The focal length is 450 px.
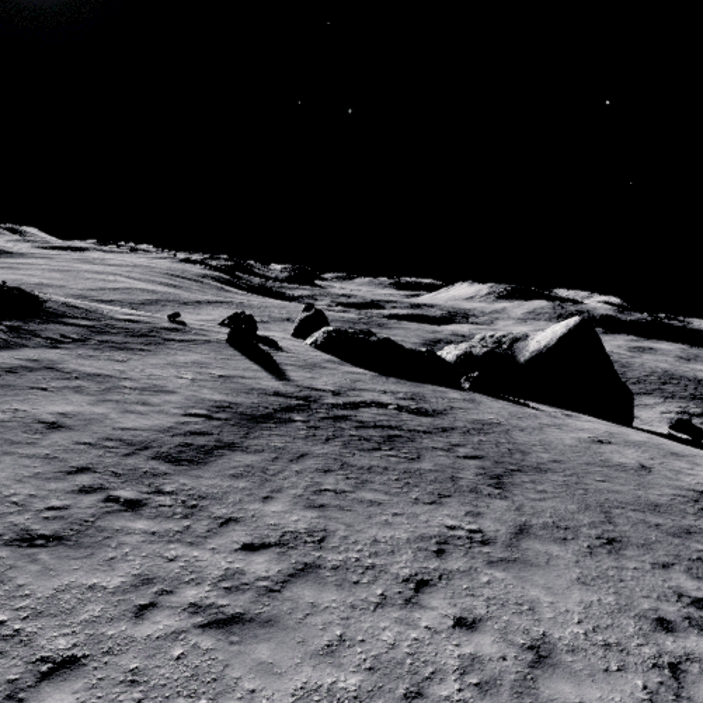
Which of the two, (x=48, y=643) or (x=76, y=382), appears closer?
(x=48, y=643)

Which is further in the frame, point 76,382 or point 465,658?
point 76,382

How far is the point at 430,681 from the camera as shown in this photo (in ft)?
20.1

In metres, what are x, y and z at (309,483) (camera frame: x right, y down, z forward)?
(-1.13, 3.53, 11.55)

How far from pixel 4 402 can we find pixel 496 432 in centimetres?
1747

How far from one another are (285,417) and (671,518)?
12110 millimetres

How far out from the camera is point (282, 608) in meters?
7.02

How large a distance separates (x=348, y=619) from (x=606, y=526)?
324 inches

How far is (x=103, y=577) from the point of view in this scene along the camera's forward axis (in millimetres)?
7004

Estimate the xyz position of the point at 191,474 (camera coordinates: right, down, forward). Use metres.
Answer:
(-4.07, 3.17, 10.95)

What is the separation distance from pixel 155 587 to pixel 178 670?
173 centimetres

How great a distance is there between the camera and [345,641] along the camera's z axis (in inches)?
258

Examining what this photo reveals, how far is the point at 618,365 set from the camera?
75974 mm

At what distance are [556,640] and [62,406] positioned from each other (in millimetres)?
14655

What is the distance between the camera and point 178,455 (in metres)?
11.9

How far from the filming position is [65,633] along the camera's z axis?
5.82m

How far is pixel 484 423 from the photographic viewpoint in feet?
63.4

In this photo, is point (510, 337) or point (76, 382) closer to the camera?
point (76, 382)

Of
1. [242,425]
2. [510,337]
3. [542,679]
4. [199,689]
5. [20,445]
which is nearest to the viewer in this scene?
[199,689]

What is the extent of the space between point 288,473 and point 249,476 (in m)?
1.09

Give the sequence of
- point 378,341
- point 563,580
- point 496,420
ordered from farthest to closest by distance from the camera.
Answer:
point 378,341 → point 496,420 → point 563,580

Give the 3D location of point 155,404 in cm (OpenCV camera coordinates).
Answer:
(-691, 194, 1526)

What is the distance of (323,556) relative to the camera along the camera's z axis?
28.1ft
